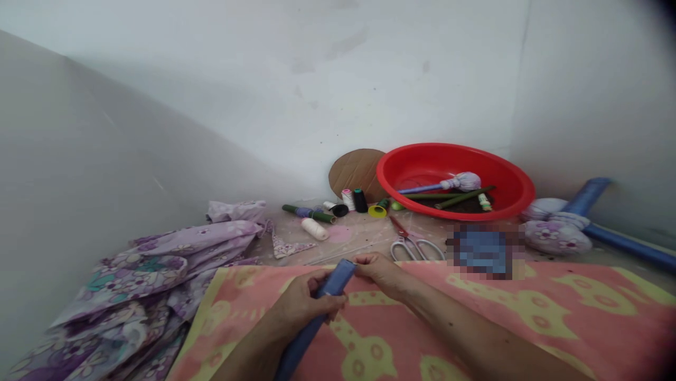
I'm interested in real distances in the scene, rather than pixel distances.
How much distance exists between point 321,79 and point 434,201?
0.850m

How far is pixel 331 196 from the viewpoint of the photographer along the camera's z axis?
2.404ft

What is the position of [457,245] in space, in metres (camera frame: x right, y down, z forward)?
(0.267, 0.159, 0.352)

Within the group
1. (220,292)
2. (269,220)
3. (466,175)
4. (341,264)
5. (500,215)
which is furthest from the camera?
(269,220)

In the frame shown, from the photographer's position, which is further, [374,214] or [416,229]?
[374,214]

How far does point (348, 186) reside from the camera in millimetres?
640

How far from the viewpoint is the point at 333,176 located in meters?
0.621

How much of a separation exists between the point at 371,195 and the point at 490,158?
396mm

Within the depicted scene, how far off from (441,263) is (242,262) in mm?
449

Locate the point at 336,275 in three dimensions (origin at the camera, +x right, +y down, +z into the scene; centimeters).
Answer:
(0.6, 16.4, 23.6)

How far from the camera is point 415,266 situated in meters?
0.324

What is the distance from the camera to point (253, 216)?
509mm

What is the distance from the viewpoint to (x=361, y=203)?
1.967ft

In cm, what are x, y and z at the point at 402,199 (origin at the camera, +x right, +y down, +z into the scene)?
(18.4, 3.7, 43.7)

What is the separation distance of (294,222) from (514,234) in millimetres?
602

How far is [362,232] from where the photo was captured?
1.628ft

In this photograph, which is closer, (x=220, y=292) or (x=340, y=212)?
(x=220, y=292)

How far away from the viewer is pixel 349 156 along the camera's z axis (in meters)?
0.604

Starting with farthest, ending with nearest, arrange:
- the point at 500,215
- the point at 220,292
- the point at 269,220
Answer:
the point at 269,220 > the point at 500,215 > the point at 220,292

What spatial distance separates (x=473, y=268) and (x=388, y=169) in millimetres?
388

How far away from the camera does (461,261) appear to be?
349 mm

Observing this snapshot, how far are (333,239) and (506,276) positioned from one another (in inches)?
14.32
